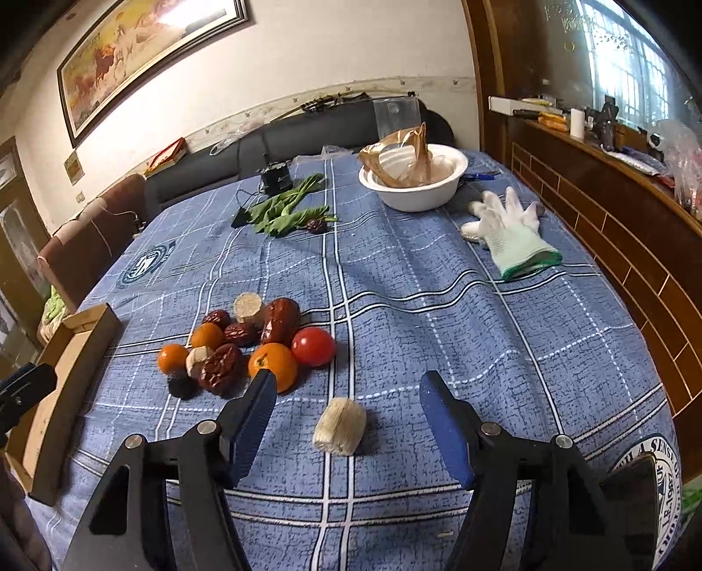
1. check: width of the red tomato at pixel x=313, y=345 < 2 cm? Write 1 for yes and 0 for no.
0
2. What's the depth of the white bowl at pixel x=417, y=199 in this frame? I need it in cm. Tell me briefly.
The camera is 29.6 cm from the white bowl at pixel x=417, y=199.
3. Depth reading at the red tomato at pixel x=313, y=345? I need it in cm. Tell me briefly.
I'd say 17.9 cm.
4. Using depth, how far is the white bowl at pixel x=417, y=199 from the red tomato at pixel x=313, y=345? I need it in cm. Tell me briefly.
Approximately 21.9 cm.
